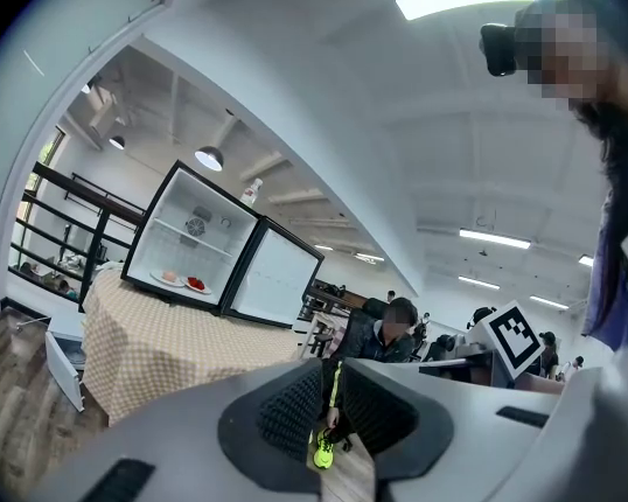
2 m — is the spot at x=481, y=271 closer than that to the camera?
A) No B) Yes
A)
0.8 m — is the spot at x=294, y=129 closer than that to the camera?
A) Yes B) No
B)
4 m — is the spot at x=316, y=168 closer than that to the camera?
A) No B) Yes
B)
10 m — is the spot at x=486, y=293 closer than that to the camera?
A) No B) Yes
B)
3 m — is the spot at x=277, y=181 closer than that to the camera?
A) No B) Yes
A)
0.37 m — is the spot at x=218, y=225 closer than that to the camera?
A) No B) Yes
A)
